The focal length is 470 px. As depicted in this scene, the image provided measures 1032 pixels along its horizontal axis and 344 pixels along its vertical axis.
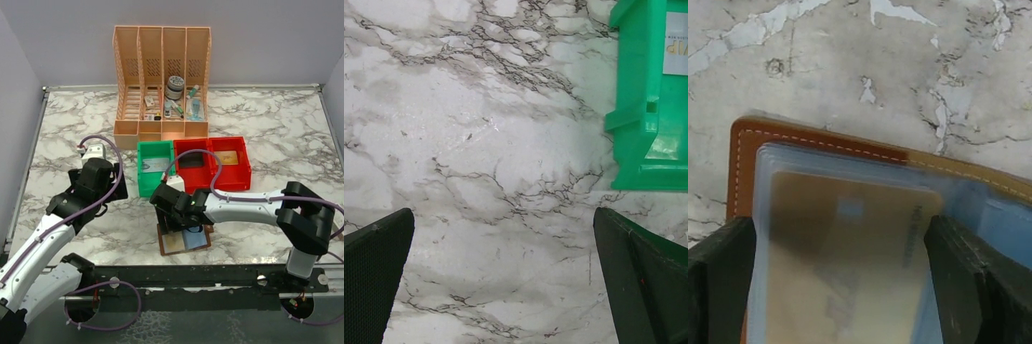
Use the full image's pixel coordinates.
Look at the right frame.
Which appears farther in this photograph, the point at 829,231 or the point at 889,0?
the point at 829,231

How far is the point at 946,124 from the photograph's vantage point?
145 mm

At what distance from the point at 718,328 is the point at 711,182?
0.073 m

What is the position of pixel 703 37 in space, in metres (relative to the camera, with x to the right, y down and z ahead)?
(-0.049, -0.042, 0.147)

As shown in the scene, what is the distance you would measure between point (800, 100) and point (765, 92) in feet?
0.038

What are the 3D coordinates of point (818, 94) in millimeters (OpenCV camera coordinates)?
(-13, -24, 148)

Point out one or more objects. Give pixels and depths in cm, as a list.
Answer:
- tan credit card [841, 274]: 16.3 cm

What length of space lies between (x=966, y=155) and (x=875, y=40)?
1.79 inches

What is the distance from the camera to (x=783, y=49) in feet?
0.473

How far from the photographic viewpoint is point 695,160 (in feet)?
0.552

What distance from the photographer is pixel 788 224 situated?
156 mm

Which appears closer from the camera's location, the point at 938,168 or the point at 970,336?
the point at 970,336

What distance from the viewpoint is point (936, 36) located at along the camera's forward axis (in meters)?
0.134

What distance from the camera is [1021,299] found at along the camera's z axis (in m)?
0.080

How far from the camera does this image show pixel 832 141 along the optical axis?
0.154 metres

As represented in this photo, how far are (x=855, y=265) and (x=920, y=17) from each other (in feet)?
0.273

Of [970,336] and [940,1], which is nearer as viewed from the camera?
[970,336]

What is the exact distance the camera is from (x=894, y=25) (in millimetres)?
135
